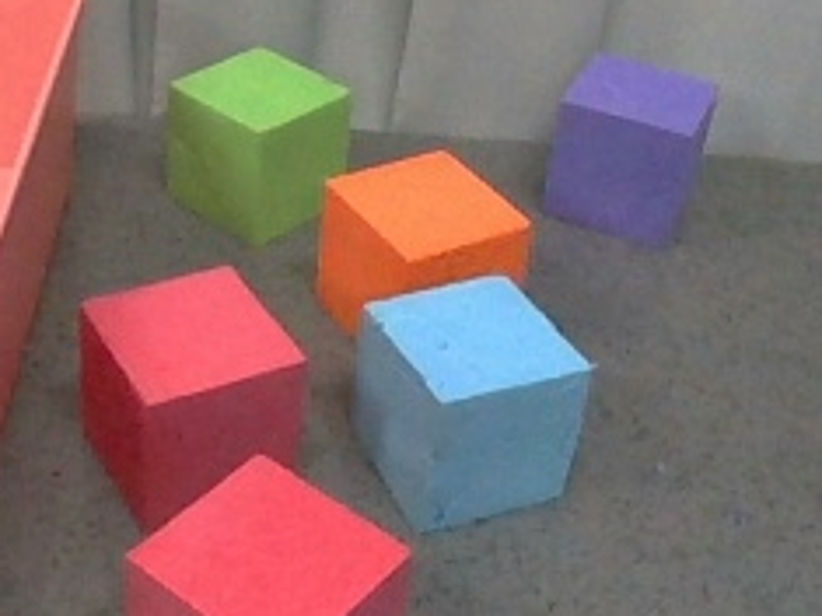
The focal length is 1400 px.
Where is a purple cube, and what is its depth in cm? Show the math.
Location: (634, 117)
Edges: (607, 227), (649, 65)
Apparent size = √((649 - 607)² + (227 - 65)²) = 167 px
True size ≈ 7.9 cm
Depth = focal length · true size / apparent size = 1400 · 7.9 / 167 = 66.2 cm
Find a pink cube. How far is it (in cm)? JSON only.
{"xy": [271, 589], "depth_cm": 38.8}
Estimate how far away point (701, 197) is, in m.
0.697
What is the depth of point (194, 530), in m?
0.404
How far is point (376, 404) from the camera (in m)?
0.505
